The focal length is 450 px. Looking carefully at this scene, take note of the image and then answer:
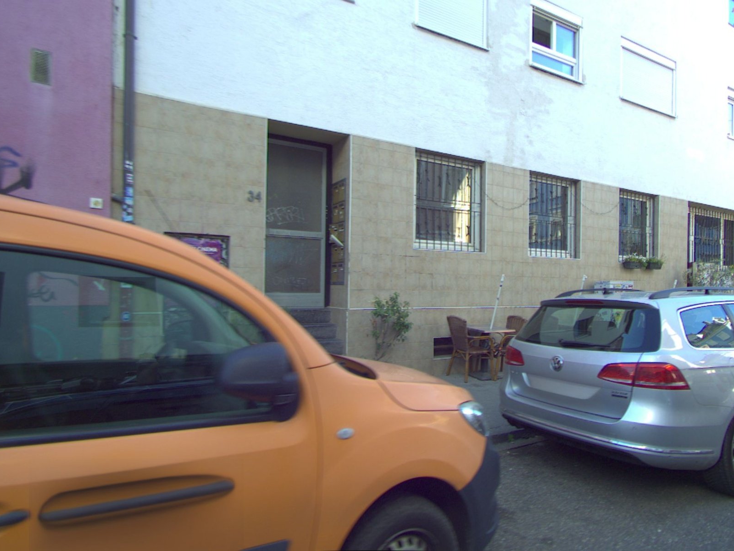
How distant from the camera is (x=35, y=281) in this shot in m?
1.37

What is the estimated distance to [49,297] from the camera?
137 centimetres

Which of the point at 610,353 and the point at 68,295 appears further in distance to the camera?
the point at 610,353

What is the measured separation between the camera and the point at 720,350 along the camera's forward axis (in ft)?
10.9

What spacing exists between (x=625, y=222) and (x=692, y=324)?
25.9 ft

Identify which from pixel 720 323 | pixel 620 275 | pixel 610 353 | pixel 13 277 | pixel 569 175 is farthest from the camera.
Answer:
pixel 620 275

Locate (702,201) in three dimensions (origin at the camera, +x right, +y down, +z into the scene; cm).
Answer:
(828, -176, 1091)

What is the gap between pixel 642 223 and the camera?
9.92 metres

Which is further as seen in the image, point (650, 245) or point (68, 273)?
point (650, 245)

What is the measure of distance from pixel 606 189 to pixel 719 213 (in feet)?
17.4

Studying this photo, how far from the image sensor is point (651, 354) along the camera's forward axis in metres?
3.04

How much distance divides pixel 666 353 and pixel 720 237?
486 inches

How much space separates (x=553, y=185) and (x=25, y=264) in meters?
8.91

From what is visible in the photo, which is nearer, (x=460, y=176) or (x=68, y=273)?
(x=68, y=273)

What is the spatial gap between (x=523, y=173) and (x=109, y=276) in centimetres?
751

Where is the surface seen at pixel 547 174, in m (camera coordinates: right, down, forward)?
(3.43, -1.84, 8.48)

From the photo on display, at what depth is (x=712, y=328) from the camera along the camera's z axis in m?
3.55

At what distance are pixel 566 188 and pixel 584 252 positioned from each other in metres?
1.25

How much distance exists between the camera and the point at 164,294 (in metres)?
1.54

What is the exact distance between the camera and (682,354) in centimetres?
311

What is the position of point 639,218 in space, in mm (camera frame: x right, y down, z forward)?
(6180, -1230, 10049)

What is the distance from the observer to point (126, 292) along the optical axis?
1.48 metres

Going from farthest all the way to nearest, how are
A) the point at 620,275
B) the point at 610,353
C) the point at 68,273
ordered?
the point at 620,275 → the point at 610,353 → the point at 68,273
